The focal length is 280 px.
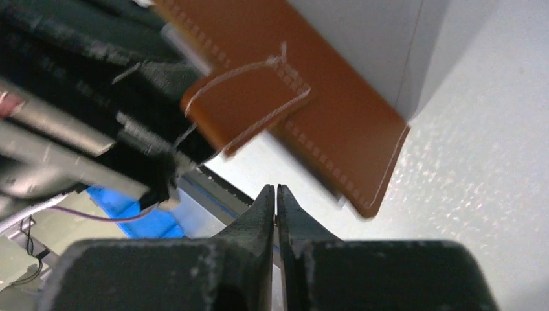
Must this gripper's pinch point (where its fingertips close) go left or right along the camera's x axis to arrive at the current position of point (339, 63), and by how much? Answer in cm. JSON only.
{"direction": "right", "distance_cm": 3.0}

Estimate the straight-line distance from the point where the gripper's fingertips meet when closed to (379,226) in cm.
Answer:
9.9

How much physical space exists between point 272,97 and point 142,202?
0.081 meters

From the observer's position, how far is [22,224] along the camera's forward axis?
729 millimetres

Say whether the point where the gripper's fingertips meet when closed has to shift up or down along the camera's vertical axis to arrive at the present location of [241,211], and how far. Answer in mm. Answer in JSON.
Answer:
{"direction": "down", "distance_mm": 57}

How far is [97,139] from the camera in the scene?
9.3 centimetres

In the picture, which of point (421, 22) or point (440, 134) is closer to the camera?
point (421, 22)

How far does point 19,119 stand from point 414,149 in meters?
0.159

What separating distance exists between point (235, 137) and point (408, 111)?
9.5 cm

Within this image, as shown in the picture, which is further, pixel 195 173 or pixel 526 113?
pixel 195 173

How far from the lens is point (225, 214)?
424 mm

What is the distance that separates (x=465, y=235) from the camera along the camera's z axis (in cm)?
15.7

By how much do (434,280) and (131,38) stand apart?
0.351ft

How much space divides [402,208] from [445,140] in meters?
0.062

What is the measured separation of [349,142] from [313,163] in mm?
24

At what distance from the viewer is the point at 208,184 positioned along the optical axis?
401 millimetres

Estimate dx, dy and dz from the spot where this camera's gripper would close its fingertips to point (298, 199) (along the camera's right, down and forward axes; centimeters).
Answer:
(2.0, 2.3, 11.1)

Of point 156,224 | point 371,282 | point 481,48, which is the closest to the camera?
point 371,282

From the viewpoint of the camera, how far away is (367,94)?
0.427 ft

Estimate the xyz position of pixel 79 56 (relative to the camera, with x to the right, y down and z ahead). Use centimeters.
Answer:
(-6.2, -3.1, 8.6)

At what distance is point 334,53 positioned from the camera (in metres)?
0.135

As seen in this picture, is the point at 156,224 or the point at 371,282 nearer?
the point at 371,282

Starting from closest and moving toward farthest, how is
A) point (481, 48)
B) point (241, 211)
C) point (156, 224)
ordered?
1. point (481, 48)
2. point (241, 211)
3. point (156, 224)

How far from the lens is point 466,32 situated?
101mm

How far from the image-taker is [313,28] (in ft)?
0.452

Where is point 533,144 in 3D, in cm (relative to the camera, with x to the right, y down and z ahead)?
(10.1, -0.5, 10.8)

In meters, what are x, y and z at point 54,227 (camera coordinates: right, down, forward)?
(-0.639, 0.204, 0.793)
